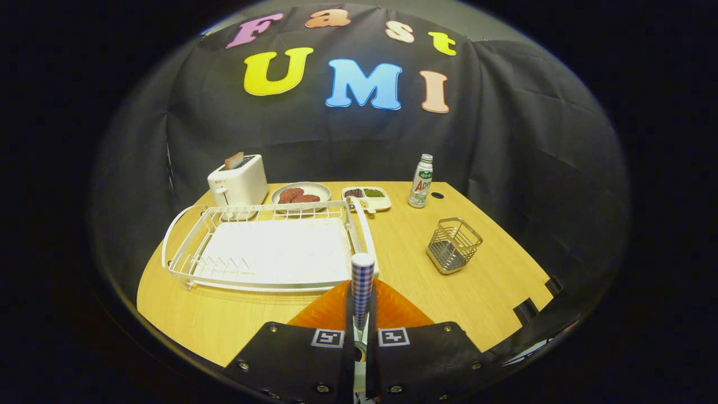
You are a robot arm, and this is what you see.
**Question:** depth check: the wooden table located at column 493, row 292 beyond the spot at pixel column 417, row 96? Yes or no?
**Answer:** no

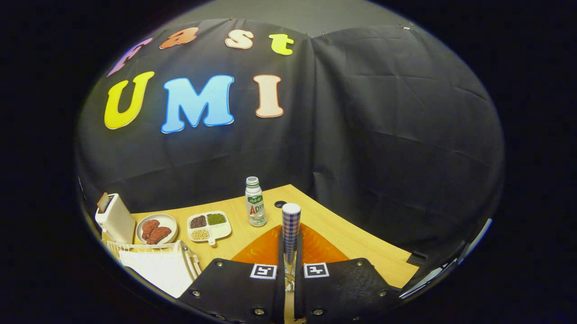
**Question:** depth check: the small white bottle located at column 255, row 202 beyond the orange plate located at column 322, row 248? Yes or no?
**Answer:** yes

